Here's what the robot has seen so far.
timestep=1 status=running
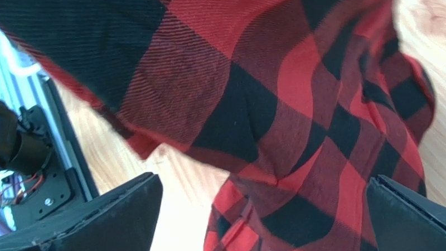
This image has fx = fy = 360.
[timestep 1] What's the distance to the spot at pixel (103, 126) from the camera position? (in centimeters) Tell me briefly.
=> Approximately 61.1cm.
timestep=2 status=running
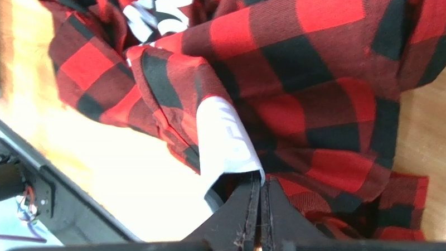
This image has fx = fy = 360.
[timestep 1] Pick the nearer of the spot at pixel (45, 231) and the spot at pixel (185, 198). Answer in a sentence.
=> The spot at pixel (45, 231) is nearer.
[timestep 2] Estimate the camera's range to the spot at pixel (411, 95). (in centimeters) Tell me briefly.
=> 24.3cm from the camera.
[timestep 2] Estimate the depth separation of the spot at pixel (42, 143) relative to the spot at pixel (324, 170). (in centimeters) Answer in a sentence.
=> My estimate is 37.5cm.
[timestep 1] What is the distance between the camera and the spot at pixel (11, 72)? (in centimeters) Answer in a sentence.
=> The camera is 72.8cm from the spot at pixel (11, 72).
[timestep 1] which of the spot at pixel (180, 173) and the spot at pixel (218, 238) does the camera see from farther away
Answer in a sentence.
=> The spot at pixel (180, 173) is the more distant one.
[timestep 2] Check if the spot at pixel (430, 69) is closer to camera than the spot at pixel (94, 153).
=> Yes.
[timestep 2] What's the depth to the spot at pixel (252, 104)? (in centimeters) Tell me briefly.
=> Estimated at 27.9cm.
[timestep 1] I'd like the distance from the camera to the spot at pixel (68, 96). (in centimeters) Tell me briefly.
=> Somewhere near 66.3cm.
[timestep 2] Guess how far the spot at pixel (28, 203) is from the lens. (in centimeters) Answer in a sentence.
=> It's 70.0cm away.
